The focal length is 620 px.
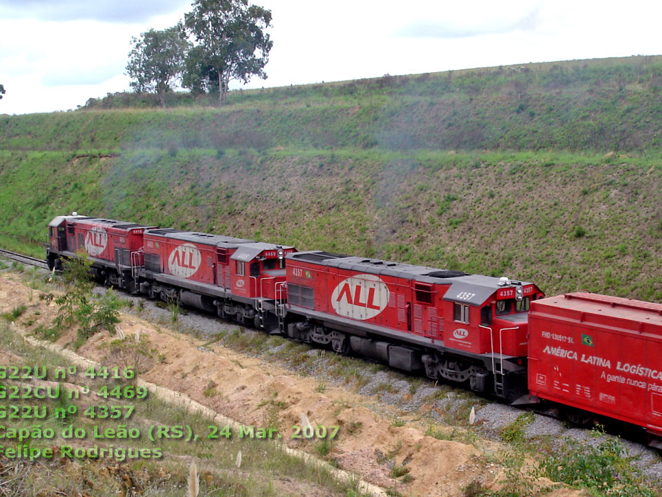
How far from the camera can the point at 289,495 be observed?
28.9 ft

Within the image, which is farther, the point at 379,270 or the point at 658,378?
the point at 379,270

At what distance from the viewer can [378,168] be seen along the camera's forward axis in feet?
129

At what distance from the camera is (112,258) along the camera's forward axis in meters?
32.1

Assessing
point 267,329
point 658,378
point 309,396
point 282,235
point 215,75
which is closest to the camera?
point 658,378

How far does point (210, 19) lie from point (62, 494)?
63.0 m

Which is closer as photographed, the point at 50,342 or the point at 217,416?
the point at 217,416

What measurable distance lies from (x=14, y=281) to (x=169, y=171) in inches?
832

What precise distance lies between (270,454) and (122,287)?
2265 cm

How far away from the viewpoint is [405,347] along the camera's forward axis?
18.3 meters

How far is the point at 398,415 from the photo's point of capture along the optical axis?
15.8 m

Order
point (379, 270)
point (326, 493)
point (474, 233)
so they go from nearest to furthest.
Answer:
point (326, 493) < point (379, 270) < point (474, 233)

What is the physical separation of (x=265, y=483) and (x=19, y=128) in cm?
8288

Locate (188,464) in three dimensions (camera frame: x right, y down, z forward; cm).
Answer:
(-208, 316, 916)

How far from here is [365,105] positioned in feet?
166

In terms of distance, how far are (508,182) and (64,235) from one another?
82.4 ft

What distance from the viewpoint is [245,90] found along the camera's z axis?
77.7 m

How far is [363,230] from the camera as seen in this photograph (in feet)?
113

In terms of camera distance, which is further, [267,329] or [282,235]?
[282,235]

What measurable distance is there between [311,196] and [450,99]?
1456 centimetres

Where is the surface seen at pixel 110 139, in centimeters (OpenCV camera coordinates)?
(-2354, -1170, 6671)

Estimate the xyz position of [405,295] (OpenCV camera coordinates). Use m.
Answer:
(2.21, 1.38, 18.35)

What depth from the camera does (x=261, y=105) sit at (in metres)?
62.3
